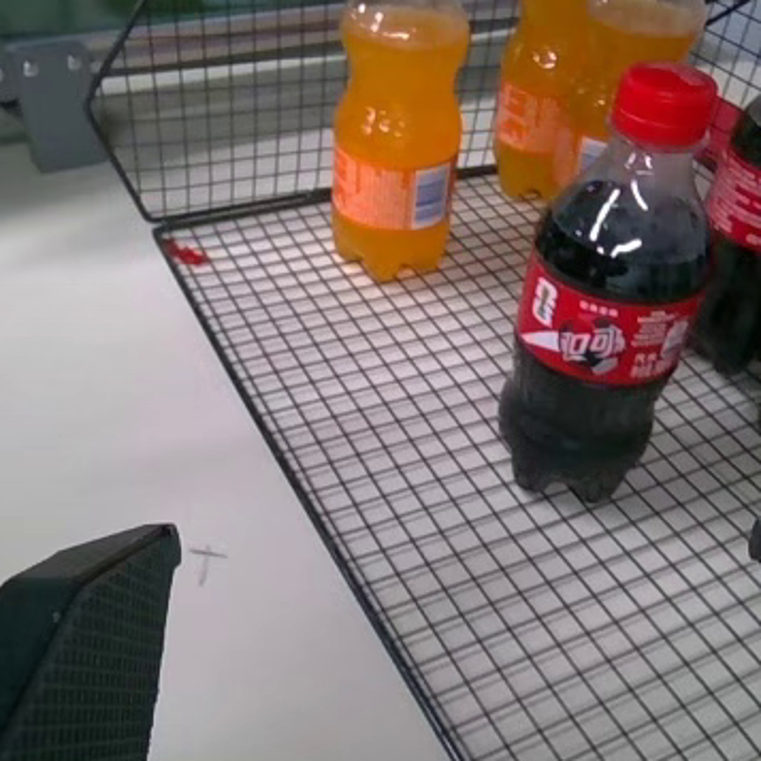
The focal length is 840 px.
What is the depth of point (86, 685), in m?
0.07
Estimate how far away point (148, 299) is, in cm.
41.4
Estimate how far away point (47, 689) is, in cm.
6.7
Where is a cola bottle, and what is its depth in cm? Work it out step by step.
Pixel: (619, 248)
Opposite edges: (570, 487), (661, 64)
Apparent span = √((661 - 570)² + (487 - 64)²) = 433 px
True span ≈ 15.1 cm
Depth = focal length × true span / apparent span = 840 × 15.1 / 433 = 29.3 cm
